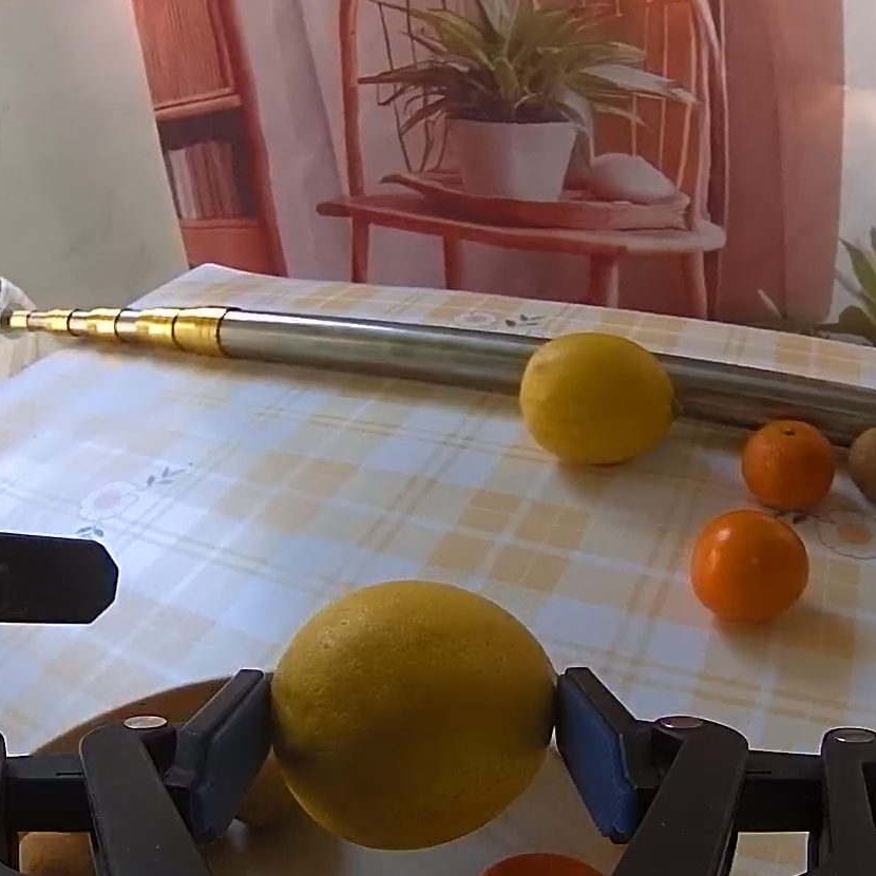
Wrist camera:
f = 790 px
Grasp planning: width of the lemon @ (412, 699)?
around 1.8 in
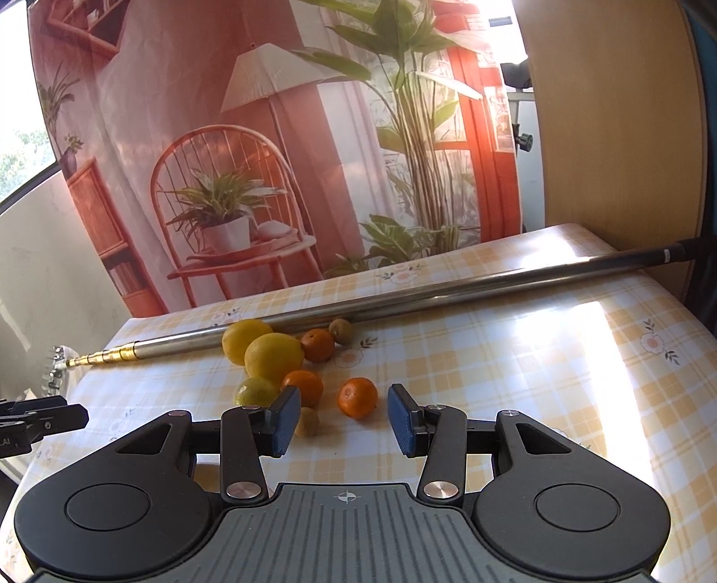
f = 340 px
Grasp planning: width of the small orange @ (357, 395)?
around 1.4 in
